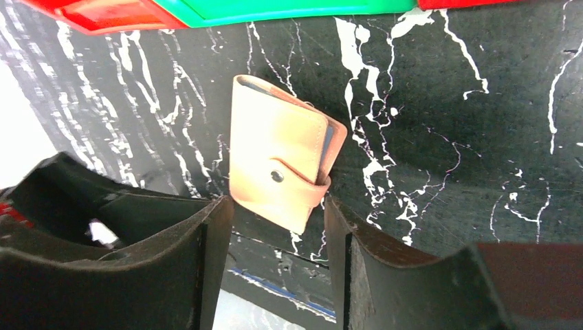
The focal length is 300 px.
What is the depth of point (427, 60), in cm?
14.0
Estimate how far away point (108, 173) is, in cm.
44.2
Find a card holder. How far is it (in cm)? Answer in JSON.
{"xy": [288, 139], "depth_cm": 18.4}
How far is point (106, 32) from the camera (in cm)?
21.4
